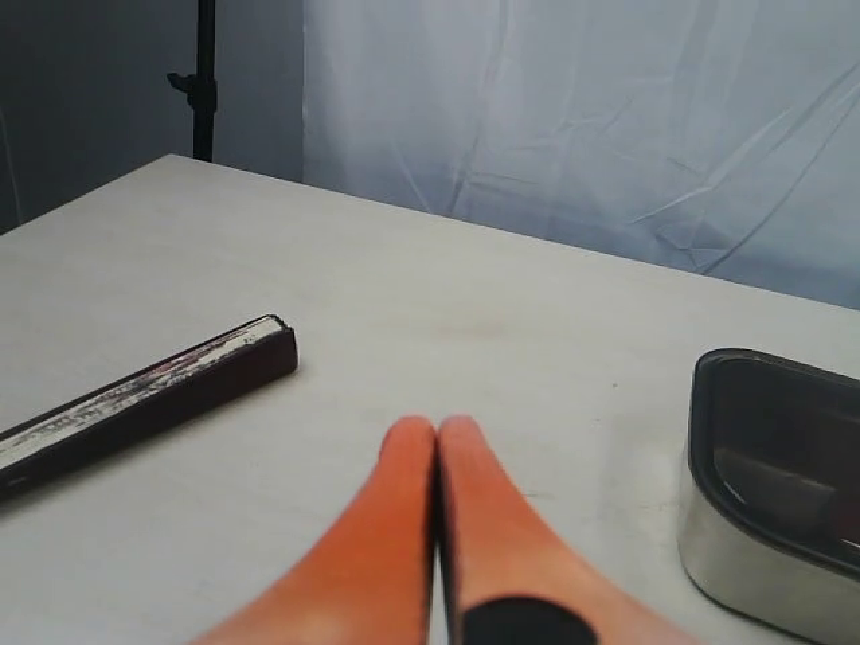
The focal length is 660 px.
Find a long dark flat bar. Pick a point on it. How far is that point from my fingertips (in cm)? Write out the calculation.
Where the fingertips would meet: at (437, 469), depth ≈ 12.0 cm
Long dark flat bar: at (143, 397), depth ≈ 36.8 cm
Ahead = object depth - fingertip depth = 36.8 - 12.0 = 24.8 cm
Right of the fingertips ≈ -15.9 cm
Down from the fingertips ≈ 2.6 cm
Distance = √(ahead² + right² + down²) = √(24.8² + (-15.9)² + 2.6²) = 29.6 cm
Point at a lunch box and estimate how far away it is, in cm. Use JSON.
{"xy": [754, 558], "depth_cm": 30.0}
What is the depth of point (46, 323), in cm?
45.4
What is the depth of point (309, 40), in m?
0.741
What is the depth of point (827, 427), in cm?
41.4
